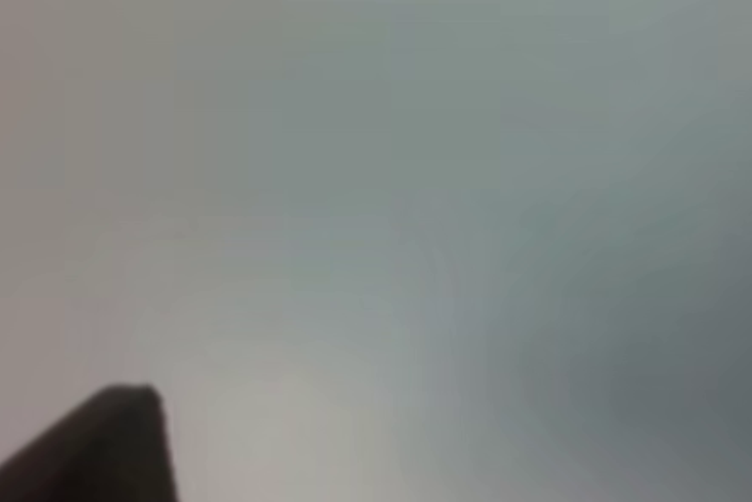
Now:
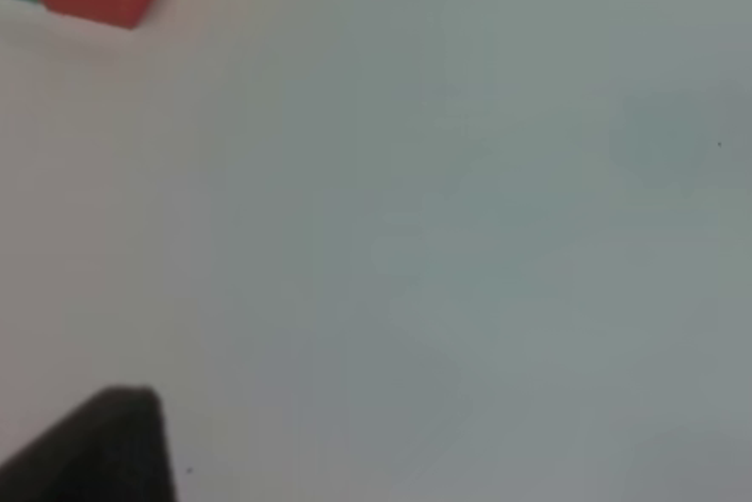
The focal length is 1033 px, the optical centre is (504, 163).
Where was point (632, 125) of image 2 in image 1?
[502, 256]
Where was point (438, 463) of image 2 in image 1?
out of view
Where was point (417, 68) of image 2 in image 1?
[216, 189]
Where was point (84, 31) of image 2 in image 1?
out of view
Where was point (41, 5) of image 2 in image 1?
out of view
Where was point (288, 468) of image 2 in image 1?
out of view
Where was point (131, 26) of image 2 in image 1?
out of view
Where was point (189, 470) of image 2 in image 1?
out of view
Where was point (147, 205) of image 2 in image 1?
out of view
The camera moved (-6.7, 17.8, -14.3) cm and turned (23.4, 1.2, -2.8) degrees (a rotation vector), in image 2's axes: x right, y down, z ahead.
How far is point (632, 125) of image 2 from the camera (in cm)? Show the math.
Same point in image 1: (502, 256)
Lens distortion: small
Corrected for the turn = (502, 256) rotated by (-23.4, -1.2, 2.8) degrees = (462, 724)
Shift in y = 724 − 125 = 599 px
Pixels from centre = 724 − 163 = 561 px
Depth = (focal length × move down − pixels from centre × move ahead) ÷ shift = (1033 × 17.8 − 561 × (-14.3)) ÷ 599 = (18387.4 − (-8022.3)) ÷ 599 = 26409.7 ÷ 599 = 44.1 cm
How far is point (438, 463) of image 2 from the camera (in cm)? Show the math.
Same point in image 1: out of view, so can't triangulate
Depth ≈ 35.3 cm
